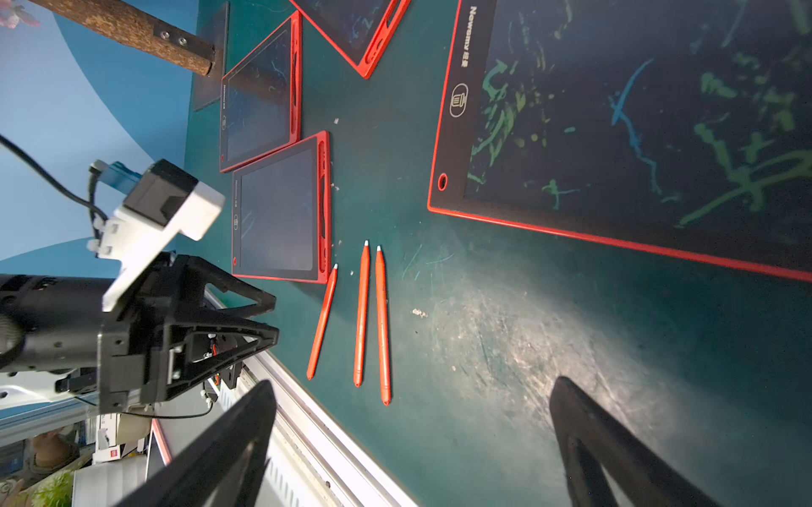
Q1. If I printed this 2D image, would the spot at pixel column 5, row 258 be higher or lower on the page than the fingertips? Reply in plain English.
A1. In the 2D image, the spot at pixel column 5, row 258 appears higher than the fingertips.

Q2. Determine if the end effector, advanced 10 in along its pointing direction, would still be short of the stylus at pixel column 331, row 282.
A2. Nope

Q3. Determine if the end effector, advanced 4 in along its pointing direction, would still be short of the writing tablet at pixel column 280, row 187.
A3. Yep

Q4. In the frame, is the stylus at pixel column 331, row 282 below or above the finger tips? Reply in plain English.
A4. The stylus at pixel column 331, row 282 appears above the finger tips in the frame.

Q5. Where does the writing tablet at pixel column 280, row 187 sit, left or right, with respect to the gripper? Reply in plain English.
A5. Horizontally, the writing tablet at pixel column 280, row 187 is offset from the gripper to the left.

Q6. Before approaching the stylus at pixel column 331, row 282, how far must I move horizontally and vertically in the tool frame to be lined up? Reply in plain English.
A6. To line the gripper up with the stylus at pixel column 331, row 282 in its own frame, it should move 0.074 m to the left and 0.071 m down.

